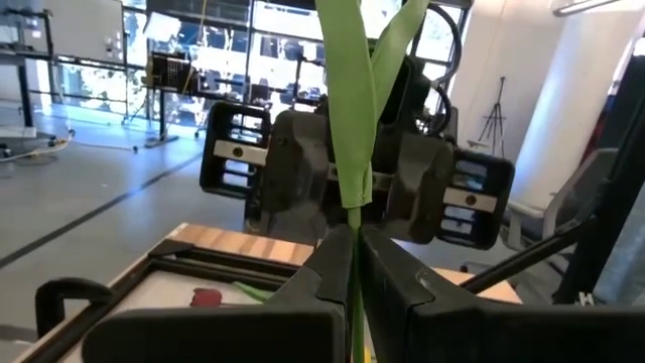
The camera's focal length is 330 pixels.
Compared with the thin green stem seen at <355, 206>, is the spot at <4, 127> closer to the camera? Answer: no
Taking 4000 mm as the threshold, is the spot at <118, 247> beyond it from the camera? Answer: no
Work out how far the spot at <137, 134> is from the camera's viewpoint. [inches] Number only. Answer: 195.4
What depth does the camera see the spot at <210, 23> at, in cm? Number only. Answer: 418.9
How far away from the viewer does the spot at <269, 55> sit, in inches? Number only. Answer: 169.9
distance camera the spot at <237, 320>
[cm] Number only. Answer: 3.6
